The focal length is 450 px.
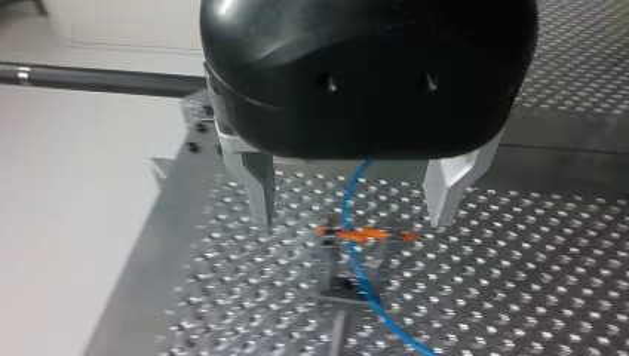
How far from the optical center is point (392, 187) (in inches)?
16.58

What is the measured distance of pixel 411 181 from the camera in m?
0.427

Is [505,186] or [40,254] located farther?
[40,254]

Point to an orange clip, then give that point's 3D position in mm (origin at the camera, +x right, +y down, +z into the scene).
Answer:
(364,236), at (18, 18, 180)

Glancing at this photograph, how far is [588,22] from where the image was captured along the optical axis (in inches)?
25.27

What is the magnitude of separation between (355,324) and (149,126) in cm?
141.5

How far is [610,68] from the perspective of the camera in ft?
1.852

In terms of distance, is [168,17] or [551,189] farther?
[168,17]

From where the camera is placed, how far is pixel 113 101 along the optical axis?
1657 millimetres

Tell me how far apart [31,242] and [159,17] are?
3.228ft

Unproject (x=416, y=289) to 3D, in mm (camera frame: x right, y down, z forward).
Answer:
(76, 77, 353)

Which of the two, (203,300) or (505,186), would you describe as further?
(505,186)

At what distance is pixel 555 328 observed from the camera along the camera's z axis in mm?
333

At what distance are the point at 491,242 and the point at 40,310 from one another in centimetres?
113.9

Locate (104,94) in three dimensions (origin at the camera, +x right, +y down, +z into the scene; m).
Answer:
(-0.800, -0.364, 1.684)

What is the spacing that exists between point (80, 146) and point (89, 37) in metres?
0.624

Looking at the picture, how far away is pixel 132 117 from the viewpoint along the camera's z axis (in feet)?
5.222

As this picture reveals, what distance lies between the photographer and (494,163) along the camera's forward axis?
44.6cm
